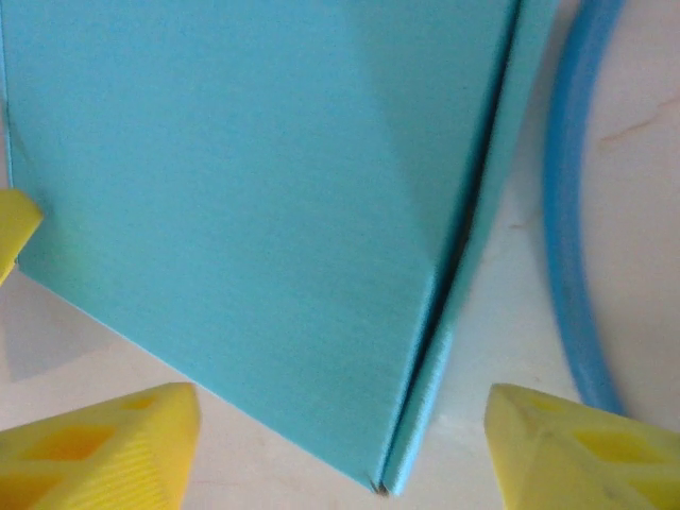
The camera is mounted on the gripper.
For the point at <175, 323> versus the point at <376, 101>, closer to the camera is the point at <376, 101>.
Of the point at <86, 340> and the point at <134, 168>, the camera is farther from the point at <86, 340>.
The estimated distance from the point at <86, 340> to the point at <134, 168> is 13.8 cm.
